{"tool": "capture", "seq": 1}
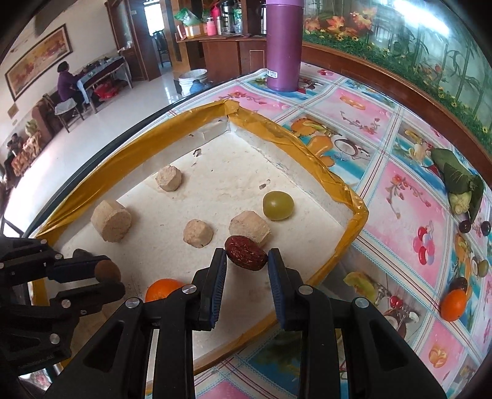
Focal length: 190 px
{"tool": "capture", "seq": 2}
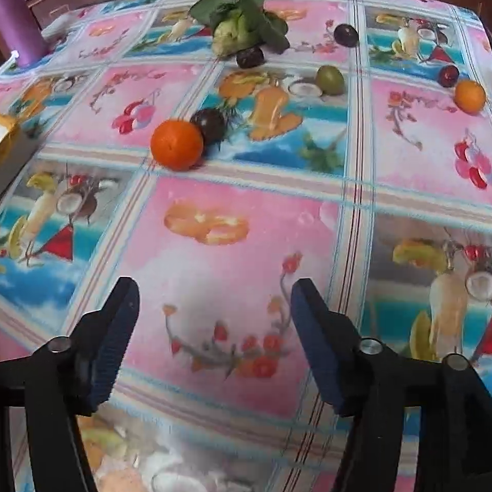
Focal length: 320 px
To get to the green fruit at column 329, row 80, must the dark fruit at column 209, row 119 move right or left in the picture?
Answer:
right
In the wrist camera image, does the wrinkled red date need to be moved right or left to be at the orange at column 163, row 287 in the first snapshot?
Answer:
left
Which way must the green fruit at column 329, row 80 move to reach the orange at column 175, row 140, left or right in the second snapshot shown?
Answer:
left
